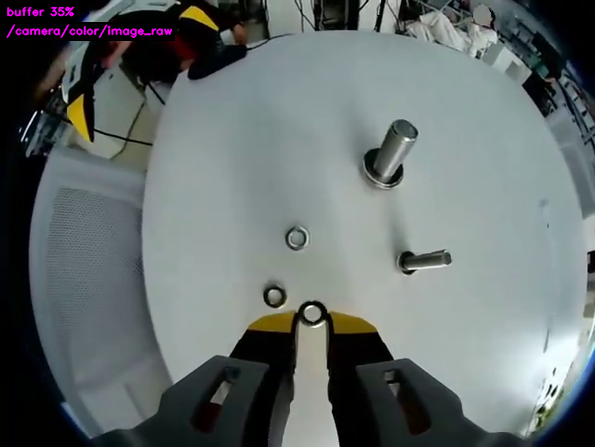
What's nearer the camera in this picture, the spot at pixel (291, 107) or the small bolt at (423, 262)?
the small bolt at (423, 262)
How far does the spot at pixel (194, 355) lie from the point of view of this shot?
14.1 centimetres
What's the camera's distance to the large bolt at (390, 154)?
11.9 centimetres
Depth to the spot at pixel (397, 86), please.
19.4 centimetres
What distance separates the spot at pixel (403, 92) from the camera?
19.0 centimetres
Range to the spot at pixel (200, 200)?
17.4 centimetres
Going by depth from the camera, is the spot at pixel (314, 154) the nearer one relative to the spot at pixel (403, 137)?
no
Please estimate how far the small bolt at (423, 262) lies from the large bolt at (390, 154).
7.5 centimetres
